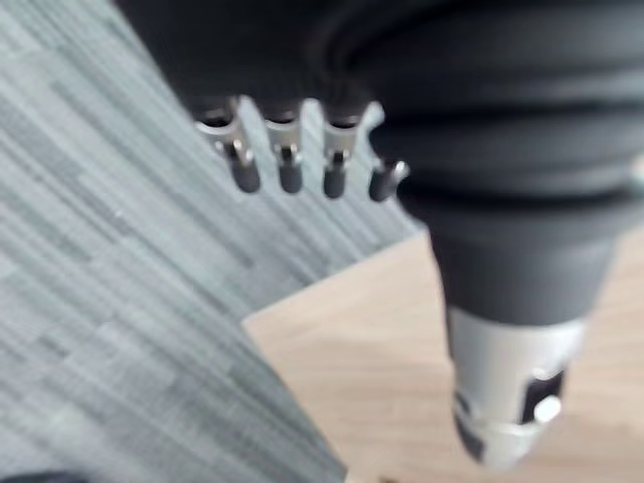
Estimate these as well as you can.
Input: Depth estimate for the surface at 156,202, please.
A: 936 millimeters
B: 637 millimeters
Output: B
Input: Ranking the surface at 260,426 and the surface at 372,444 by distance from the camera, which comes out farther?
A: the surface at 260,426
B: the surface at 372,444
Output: A
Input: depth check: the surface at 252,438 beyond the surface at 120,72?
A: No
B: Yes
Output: A
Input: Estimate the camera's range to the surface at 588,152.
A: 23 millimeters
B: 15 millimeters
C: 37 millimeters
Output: C
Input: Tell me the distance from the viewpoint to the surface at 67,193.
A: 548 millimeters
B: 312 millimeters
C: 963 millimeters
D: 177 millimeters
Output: A
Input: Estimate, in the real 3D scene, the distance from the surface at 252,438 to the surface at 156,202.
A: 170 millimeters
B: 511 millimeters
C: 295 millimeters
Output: B
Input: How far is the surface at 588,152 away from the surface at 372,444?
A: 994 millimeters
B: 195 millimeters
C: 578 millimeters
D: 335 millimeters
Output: C
